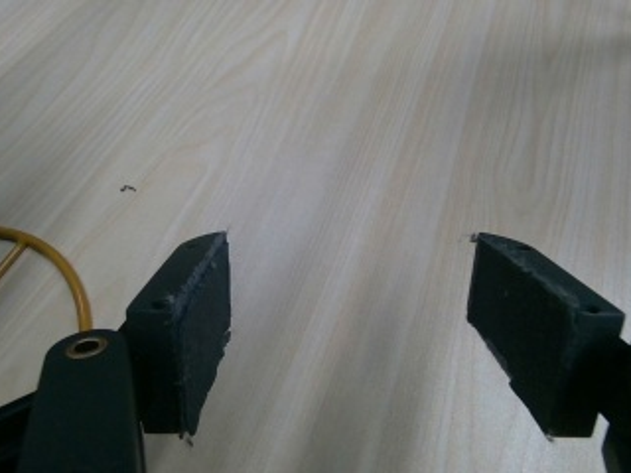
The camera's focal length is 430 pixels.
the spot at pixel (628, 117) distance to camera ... 235 mm
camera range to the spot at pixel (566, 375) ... 72 mm
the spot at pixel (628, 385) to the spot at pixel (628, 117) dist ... 229 mm
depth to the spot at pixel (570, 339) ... 70 mm
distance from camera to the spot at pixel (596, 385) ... 72 mm
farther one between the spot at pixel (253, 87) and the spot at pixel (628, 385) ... The spot at pixel (253, 87)
